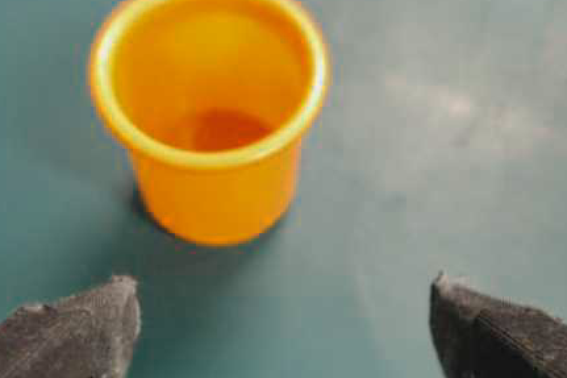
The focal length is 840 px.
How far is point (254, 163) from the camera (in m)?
0.206
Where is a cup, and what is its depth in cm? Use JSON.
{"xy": [211, 106], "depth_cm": 26.9}
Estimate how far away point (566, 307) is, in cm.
25.2
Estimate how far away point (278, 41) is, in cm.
23.3
